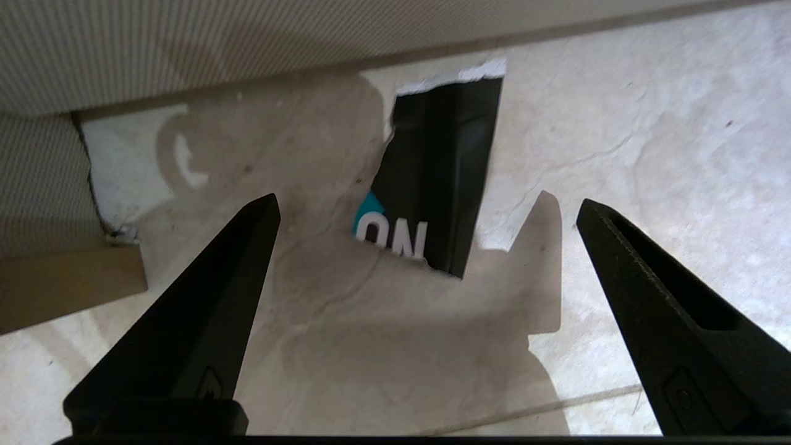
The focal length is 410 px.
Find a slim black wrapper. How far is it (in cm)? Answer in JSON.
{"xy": [432, 179], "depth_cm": 12.6}
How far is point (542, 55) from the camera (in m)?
0.131
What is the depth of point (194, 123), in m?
0.124
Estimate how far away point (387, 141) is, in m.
0.129
